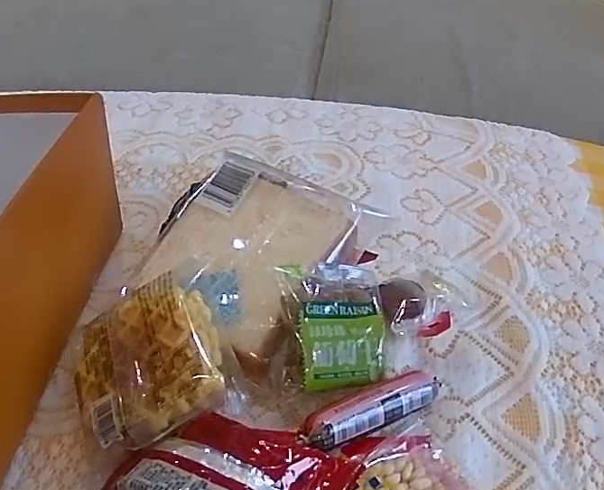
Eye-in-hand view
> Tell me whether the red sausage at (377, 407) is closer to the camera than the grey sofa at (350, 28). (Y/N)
Y
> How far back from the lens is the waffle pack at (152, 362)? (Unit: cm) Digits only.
34.6
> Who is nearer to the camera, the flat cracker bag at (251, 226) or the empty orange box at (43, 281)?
empty orange box
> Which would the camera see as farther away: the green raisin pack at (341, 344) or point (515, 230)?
point (515, 230)
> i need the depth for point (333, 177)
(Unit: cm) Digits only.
57.7
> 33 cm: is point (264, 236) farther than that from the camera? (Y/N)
Y
